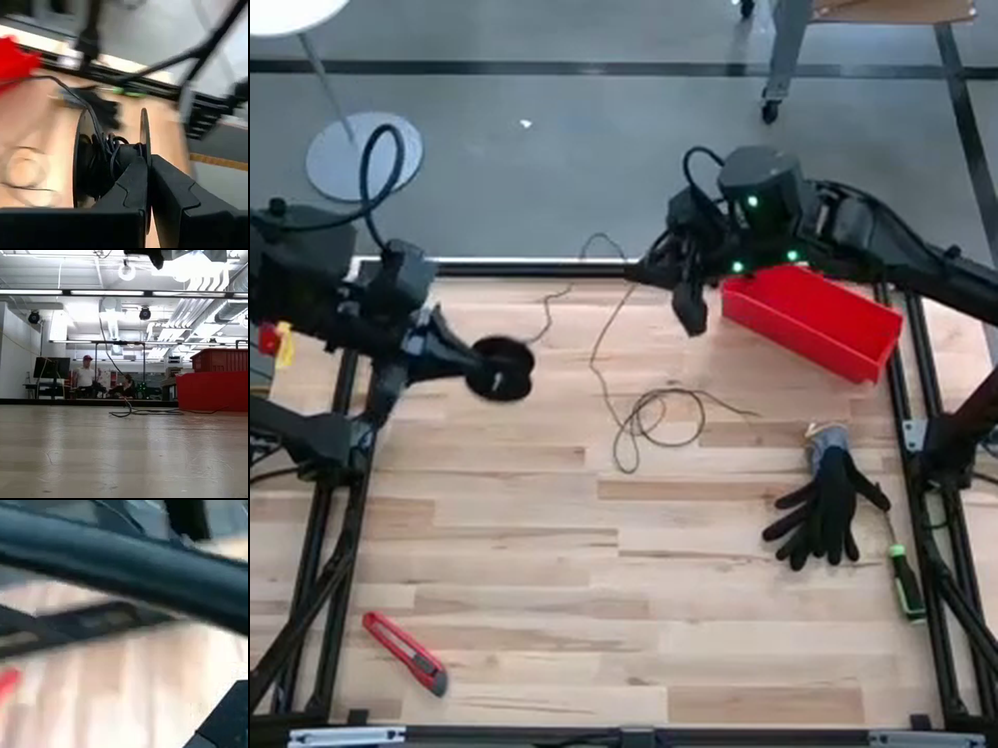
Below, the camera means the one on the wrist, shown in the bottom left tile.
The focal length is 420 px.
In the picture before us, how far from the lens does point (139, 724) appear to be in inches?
21.88

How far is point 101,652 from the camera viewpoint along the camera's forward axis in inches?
26.22

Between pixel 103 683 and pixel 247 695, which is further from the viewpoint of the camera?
pixel 103 683

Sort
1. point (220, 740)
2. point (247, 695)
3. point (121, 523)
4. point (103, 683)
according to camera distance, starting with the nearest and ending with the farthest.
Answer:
point (220, 740) < point (247, 695) < point (121, 523) < point (103, 683)

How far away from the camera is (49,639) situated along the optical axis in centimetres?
69.2

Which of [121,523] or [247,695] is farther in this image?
[121,523]

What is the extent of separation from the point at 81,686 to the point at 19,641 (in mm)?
152

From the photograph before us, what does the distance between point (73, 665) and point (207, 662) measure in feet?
0.690

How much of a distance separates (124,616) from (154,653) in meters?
0.093

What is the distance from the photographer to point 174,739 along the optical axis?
52.1 cm

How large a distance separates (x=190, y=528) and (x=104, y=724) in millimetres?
528

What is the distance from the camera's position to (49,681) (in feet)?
2.172

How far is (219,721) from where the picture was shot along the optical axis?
0.077 meters

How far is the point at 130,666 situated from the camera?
0.628m

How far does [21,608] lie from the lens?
804mm

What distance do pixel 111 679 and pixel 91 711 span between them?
55mm

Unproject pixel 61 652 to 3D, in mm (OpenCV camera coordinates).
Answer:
(-95, 45, 696)

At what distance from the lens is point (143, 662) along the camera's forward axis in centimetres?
62.3

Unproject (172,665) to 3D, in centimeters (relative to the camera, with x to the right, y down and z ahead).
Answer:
(7.2, 5.9, 60.2)

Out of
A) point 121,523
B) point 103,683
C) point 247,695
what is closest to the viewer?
point 247,695

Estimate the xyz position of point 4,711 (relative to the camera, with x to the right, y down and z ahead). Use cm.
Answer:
(-16.7, 12.7, 65.3)

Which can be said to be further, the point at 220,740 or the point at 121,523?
the point at 121,523

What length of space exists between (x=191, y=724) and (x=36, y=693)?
248 millimetres
